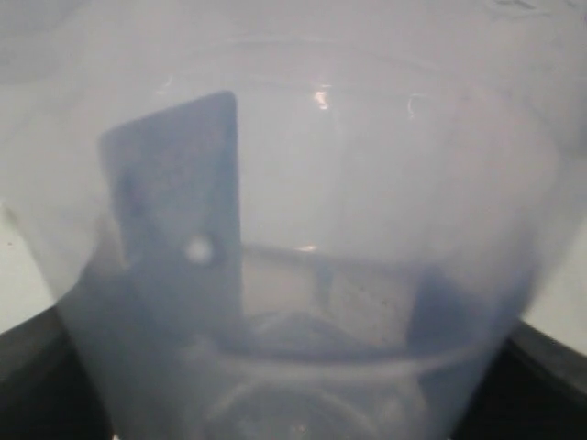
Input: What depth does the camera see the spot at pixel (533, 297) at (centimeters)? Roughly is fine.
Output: 20 centimeters.
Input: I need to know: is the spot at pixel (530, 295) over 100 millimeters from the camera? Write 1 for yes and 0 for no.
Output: 1
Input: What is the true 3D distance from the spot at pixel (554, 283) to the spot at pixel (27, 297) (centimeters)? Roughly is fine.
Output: 23 centimeters.
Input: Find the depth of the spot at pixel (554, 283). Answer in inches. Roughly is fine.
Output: 8 inches.
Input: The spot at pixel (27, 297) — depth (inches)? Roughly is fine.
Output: 8 inches.
